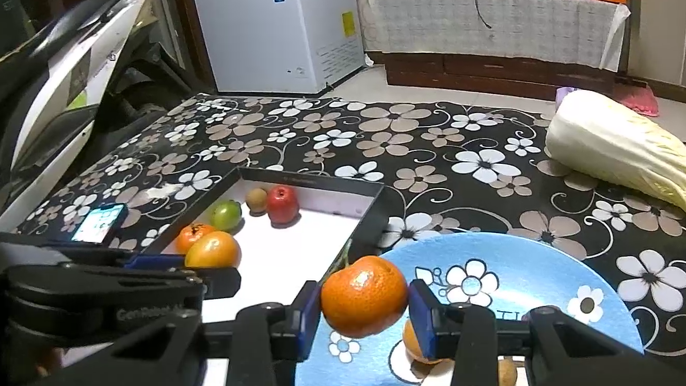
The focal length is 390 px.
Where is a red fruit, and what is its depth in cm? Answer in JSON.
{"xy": [283, 202], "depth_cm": 35.6}
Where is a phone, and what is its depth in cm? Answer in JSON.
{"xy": [102, 221], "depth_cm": 41.4}
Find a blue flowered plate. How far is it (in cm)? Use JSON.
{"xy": [509, 275], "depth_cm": 26.1}
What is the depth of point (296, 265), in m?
0.32
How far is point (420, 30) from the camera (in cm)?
172.2
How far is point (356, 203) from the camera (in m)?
0.36
